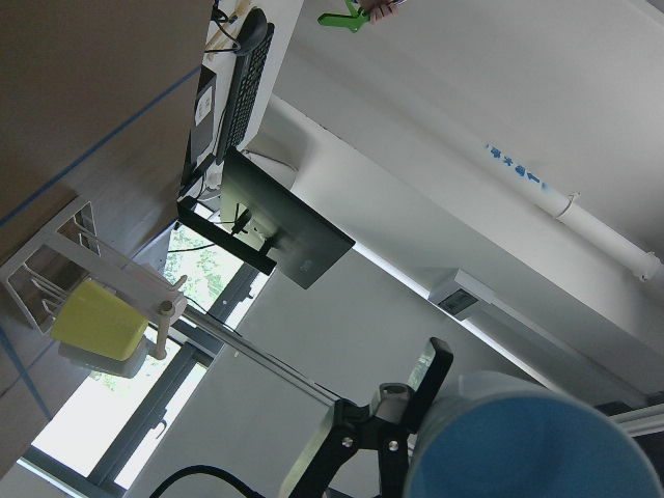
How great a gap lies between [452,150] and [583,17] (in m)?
0.806

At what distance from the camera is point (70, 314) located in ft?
1.731

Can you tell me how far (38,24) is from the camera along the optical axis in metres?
0.371

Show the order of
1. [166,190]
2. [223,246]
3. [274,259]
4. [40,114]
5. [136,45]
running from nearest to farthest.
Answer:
[40,114]
[136,45]
[166,190]
[223,246]
[274,259]

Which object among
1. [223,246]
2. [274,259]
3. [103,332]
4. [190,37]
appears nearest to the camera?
[103,332]

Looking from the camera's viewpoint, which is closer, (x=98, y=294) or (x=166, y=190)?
(x=98, y=294)

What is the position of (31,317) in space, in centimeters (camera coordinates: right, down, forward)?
(-40.3, 8.9, 64.5)

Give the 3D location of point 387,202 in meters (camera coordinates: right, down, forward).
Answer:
(0.285, -0.254, 2.497)

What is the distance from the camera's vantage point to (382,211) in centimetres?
256.3

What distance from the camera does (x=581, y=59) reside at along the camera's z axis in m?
2.258

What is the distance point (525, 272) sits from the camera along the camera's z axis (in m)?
2.431

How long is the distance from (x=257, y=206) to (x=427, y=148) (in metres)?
1.600

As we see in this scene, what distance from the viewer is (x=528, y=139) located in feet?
8.725

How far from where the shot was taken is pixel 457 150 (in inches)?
98.73

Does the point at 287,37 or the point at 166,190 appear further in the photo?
the point at 287,37

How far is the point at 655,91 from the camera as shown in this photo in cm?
221.4

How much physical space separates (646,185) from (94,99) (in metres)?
2.808

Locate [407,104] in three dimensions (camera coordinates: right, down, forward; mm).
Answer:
(378, -746, 2439)

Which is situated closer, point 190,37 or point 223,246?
point 190,37

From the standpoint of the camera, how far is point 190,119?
775 mm

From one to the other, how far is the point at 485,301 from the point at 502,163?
2.412ft

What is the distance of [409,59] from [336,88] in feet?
1.609

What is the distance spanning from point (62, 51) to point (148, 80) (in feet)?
0.551
